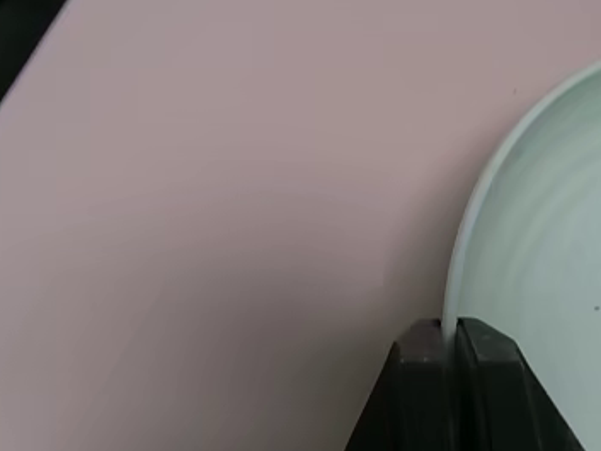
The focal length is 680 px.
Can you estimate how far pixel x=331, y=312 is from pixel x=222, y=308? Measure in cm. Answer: approximately 2.6 cm
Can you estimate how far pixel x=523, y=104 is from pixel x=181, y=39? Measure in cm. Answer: approximately 10.0 cm
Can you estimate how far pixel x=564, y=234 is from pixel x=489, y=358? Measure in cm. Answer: approximately 6.3 cm
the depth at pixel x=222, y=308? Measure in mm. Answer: approximately 165 mm
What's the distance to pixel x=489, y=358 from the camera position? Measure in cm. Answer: approximately 9.7 cm
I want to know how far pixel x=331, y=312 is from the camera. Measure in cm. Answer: approximately 16.4 cm
